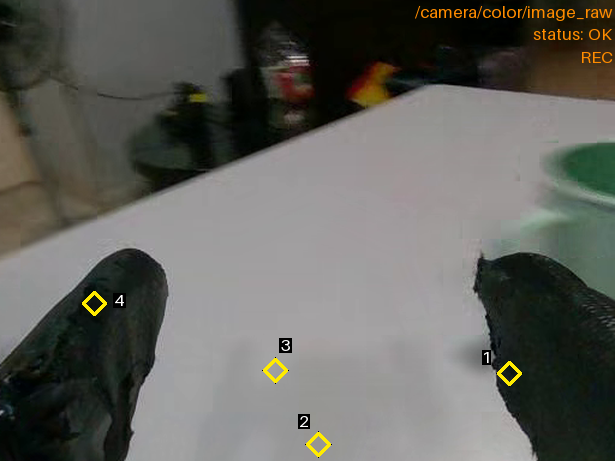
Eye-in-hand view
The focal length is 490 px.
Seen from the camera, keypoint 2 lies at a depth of 22 cm.
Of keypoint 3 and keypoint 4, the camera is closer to keypoint 4.
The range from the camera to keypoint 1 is 9 cm.
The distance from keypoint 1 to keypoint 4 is 7 cm.
